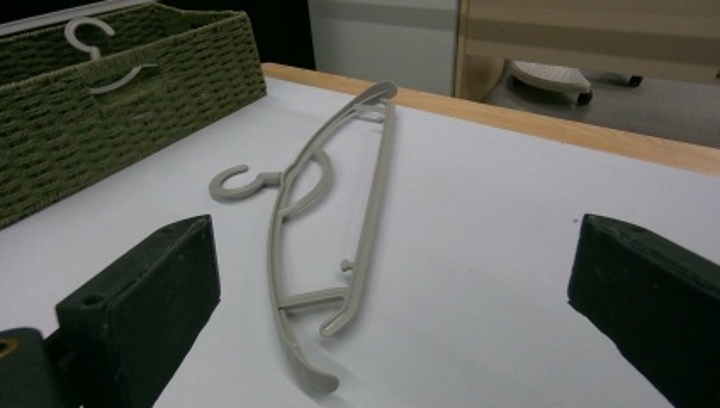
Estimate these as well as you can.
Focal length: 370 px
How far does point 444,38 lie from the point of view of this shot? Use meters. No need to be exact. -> ~1.43 meters
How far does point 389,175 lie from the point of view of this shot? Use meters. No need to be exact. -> ~0.38 meters
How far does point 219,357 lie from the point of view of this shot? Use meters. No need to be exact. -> ~0.24 meters
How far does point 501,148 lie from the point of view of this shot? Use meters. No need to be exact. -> ~0.40 meters
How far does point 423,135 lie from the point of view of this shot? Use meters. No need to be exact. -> ~0.44 meters
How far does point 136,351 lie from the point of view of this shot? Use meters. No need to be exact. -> ~0.06 meters
